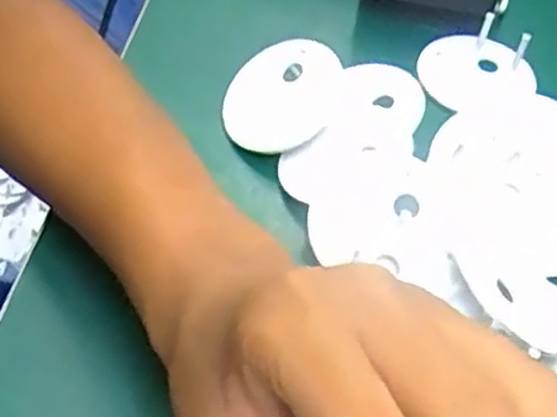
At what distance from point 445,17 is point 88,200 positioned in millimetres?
233

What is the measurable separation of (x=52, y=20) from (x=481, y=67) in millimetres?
225

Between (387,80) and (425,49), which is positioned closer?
(387,80)

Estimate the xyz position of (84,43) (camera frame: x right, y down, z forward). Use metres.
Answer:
(-0.087, -0.074, 0.353)

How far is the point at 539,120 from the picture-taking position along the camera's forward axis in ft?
1.240

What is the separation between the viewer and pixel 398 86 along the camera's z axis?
0.377 m

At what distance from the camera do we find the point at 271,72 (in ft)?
1.268

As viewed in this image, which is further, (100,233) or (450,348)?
(100,233)

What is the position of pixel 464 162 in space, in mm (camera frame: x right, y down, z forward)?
(88, -22, 377)

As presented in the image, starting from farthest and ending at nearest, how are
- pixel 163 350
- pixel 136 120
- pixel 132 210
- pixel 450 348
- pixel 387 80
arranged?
pixel 387 80 > pixel 136 120 > pixel 132 210 > pixel 163 350 > pixel 450 348

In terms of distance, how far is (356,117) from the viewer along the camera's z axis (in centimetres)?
38.1

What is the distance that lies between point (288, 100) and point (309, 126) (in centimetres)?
1.8

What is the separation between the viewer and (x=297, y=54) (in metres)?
0.385

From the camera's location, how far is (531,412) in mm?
161

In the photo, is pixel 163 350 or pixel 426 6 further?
pixel 426 6

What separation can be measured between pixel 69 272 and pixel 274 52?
0.144m

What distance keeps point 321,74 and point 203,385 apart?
210 mm

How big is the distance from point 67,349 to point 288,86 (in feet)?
0.529

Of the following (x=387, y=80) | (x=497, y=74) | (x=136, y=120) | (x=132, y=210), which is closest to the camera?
(x=132, y=210)

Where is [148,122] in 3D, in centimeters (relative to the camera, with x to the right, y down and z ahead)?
(-5.3, -3.5, 32.2)

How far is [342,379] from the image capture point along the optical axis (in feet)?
0.535

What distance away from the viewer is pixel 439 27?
17.26 inches

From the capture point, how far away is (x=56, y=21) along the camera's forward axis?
35.8cm
